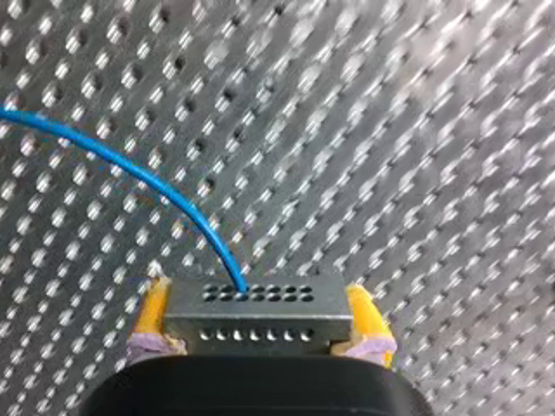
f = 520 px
The small grey metal connector block at 255,314 vs the point at 415,359: is the first one farther from the camera?
[A] No
[B] Yes
A

The point at 205,375 vs the point at 0,262: is the first one farther from the camera?
[A] Yes
[B] No
B

The point at 469,389 vs the point at 441,226: is the first one farther from the camera?
[A] Yes
[B] No
A

depth from camera for the point at 368,99
[A] 249 mm
[B] 173 mm
[C] 360 mm
[D] 120 mm
A

